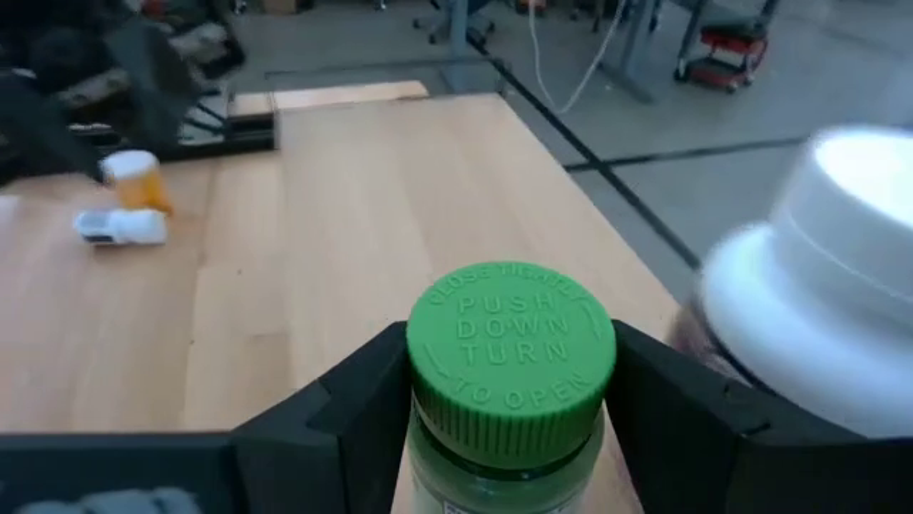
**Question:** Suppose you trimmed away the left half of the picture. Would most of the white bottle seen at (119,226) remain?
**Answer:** no

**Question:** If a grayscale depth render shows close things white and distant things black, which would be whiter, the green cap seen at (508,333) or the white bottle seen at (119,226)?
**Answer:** the green cap

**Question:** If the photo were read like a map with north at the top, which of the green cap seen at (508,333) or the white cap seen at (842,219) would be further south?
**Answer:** the green cap

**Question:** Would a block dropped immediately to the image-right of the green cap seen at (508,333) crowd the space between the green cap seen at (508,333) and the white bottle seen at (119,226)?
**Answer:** no

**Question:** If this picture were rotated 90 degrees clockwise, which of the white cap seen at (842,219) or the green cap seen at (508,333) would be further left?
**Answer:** the green cap

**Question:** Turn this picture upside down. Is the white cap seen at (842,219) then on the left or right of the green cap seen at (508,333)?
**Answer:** left

